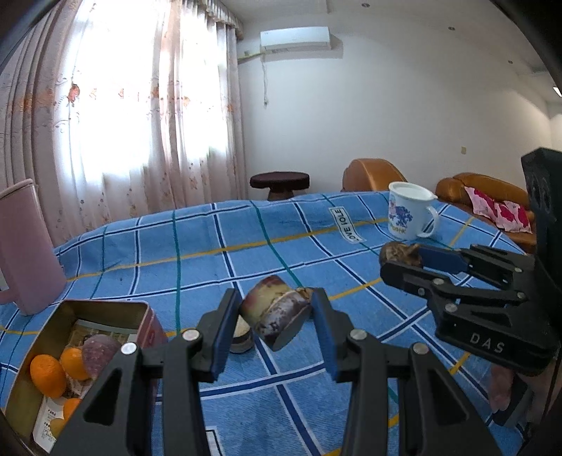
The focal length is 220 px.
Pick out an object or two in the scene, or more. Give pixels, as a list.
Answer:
- purple fruit (100, 353)
- open tin box (79, 351)

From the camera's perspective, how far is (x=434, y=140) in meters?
1.903

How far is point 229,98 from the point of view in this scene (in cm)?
187.7

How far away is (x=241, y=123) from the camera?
7.263ft

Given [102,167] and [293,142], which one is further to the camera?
[293,142]

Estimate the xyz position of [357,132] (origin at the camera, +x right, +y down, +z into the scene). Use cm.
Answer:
(93.8, -123.1, 210.0)

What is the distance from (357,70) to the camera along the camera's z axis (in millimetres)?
1752

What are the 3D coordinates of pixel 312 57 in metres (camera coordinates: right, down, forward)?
(0.432, -2.118, 1.782)

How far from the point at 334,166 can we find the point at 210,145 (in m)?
1.388

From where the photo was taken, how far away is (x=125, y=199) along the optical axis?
3.196 feet

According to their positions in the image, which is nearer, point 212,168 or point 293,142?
point 212,168

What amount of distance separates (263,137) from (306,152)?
53.9cm

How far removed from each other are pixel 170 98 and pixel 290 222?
1420 mm

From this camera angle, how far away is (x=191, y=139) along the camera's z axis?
1.491 m

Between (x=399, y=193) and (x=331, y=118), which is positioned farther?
(x=331, y=118)

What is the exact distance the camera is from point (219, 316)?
0.090 m

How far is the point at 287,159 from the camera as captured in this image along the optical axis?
7.868 ft

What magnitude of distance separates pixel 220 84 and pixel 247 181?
120.8 centimetres
